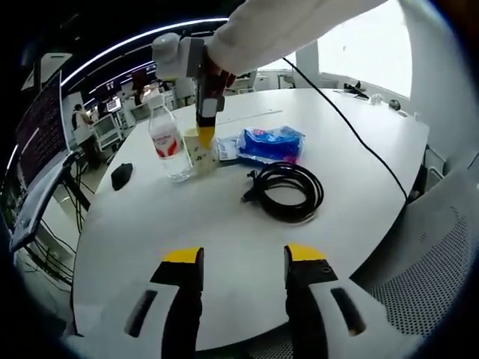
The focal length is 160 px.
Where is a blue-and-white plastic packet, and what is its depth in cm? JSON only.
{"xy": [265, 146], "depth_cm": 32.3}
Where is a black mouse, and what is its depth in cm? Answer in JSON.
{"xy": [120, 176], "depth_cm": 31.8}
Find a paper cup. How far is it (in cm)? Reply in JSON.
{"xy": [203, 158], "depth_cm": 30.4}
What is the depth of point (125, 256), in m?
0.17
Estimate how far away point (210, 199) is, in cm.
26.1
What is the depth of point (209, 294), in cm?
14.0
